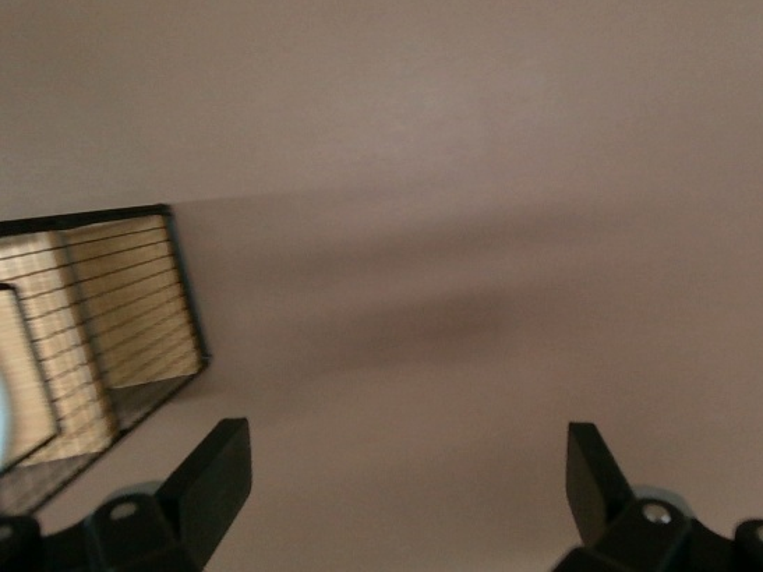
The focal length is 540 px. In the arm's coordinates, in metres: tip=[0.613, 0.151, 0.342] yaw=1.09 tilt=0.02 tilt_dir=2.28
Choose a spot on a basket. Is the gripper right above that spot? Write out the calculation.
Basket: pixel (133, 321)
Going straight down, the gripper lands at: (432, 266)
Error right in the image ≈ -0.230 m
Error up in the image ≈ -0.026 m
Image right, in the arm's axes = (cos(yaw), sin(yaw)) = (cos(1.09), sin(1.09)) = (0.462, 0.887)
Image up, in the arm's axes = (-sin(yaw), cos(yaw)) = (-0.887, 0.462)
Move = error right × image right + error up × image up = -0.230 × (0.462, 0.887) + (-0.026) × (-0.887, 0.462) = (-0.083, -0.216) m
Target = tip + move = (0.613, 0.151) + (-0.083, -0.216) = (0.530, -0.065) m
Length of the move = √((-0.083)² + (-0.216)²) = 0.231 m
Lined up (within 0.02 m)? 0.231 ≥ 0.02, so no
